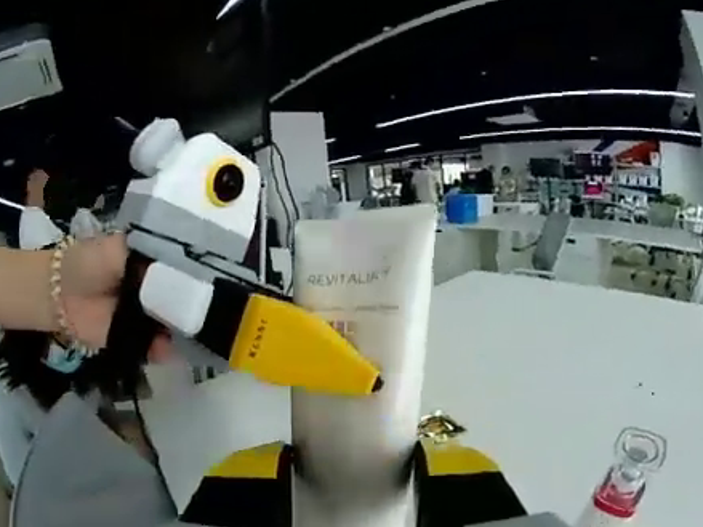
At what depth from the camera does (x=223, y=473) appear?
7.9 centimetres

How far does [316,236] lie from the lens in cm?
10.8

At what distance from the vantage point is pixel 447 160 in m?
5.491

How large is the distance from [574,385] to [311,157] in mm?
4756

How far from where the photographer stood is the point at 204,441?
0.423 metres

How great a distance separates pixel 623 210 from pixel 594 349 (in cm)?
473.2

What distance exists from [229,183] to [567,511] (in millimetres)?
417

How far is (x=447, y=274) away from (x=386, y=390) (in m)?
2.913

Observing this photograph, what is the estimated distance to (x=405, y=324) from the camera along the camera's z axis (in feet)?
0.334

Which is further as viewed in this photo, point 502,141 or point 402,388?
point 502,141

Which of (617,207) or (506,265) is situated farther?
(617,207)

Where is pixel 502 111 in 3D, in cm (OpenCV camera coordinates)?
(258.3, -270.7, 503.3)

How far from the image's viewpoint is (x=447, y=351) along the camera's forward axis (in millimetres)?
633

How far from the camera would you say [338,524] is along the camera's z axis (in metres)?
0.092

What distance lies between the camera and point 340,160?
5693 millimetres

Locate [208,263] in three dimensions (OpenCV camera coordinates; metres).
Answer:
(-0.079, -0.001, 0.175)

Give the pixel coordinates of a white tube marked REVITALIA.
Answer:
[356,457]

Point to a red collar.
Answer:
[615, 505]

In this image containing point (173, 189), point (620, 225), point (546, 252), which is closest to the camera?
point (173, 189)
